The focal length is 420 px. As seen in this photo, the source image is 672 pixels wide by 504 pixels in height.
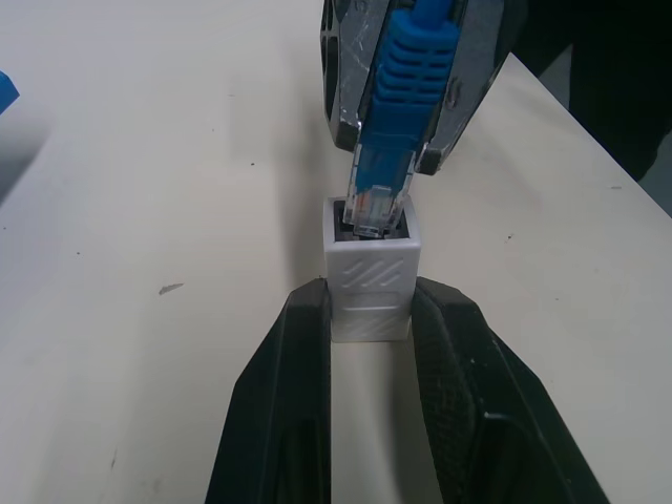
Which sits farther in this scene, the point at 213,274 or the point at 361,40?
the point at 213,274

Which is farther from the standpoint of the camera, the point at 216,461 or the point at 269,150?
the point at 269,150

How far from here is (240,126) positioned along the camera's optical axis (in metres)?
0.179

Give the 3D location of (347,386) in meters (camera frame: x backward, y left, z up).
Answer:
(-0.099, -0.003, -0.032)

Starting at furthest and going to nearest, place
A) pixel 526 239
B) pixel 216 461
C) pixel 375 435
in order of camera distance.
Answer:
pixel 526 239 → pixel 375 435 → pixel 216 461

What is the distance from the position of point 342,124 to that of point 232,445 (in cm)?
5.5

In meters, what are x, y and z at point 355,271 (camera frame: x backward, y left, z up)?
(-0.089, -0.004, -0.004)

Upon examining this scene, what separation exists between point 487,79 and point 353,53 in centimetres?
2.5

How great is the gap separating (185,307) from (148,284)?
0.61 inches

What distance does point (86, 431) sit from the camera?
0.096 metres

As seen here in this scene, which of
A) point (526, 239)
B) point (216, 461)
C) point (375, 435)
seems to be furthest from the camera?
point (526, 239)

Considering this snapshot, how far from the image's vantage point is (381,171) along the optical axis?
7.8 cm

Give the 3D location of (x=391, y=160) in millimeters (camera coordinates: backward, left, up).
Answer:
(-76, -10, 17)

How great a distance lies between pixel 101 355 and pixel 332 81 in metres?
0.090

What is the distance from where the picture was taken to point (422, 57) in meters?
0.065

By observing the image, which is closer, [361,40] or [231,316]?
[361,40]

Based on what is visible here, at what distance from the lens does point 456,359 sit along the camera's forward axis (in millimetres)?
66

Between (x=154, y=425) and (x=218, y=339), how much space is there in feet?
0.082

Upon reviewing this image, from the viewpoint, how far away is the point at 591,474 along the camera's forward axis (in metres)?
0.055

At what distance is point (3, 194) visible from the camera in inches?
5.79

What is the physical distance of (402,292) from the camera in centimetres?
9.2

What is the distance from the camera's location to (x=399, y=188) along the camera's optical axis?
0.081m
